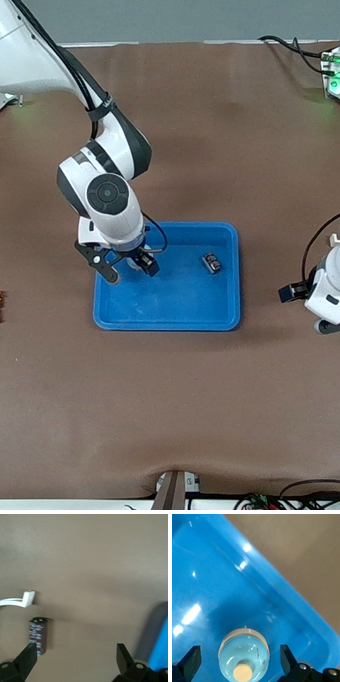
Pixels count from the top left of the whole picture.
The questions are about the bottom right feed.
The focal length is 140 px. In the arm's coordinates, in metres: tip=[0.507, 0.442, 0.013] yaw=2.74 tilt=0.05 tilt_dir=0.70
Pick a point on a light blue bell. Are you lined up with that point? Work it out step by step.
Light blue bell: at (244, 653)
Spot straight below the gripper: (240, 647)
Offset right in the picture: about 0.006 m
Offset up in the picture: about 0.004 m
Picture right, in the arm's axes = (cos(yaw), sin(yaw)) = (cos(2.74), sin(2.74)) = (-0.920, 0.391)
Picture up, in the arm's axes = (-sin(yaw), cos(yaw)) = (-0.391, -0.920)
Move = offset right * picture right + offset up * picture up = 0.006 * (-0.920, 0.391) + 0.004 * (-0.391, -0.920) = (-0.007, -0.001) m
Goal = tip + move = (0.507, 0.442) + (-0.007, -0.001) = (0.500, 0.441) m
Distance to move = sqrt((-0.007)^2 + (-0.001)^2) = 0.007 m
Lined up (within 0.02 m)? 0.007 < 0.02, so yes
